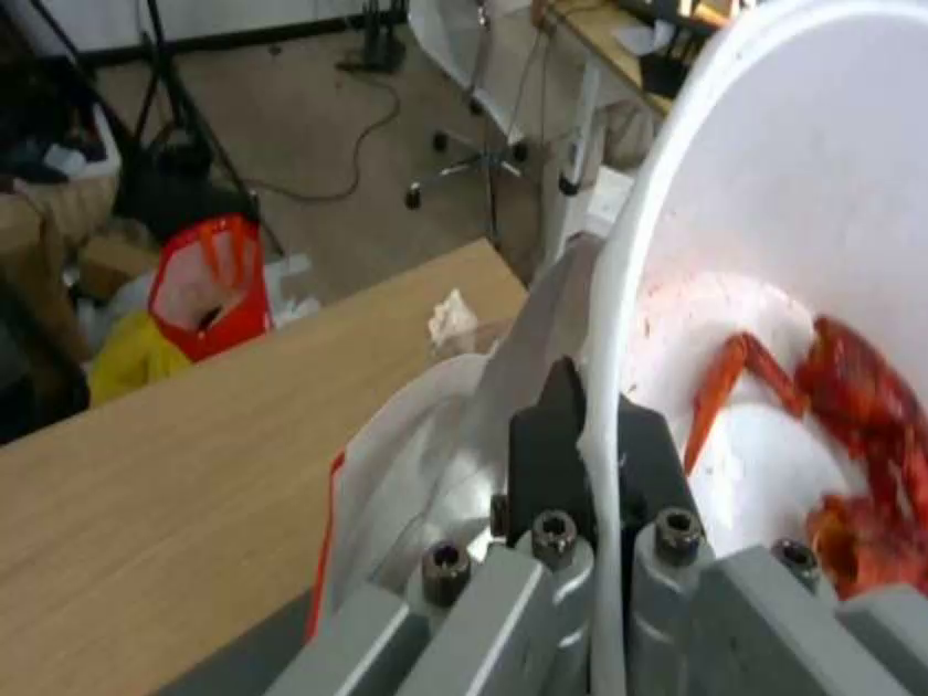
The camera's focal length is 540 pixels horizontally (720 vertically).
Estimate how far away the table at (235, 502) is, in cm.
54.0
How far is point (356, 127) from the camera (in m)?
2.406
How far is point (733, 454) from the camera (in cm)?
20.5
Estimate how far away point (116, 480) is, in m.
0.523
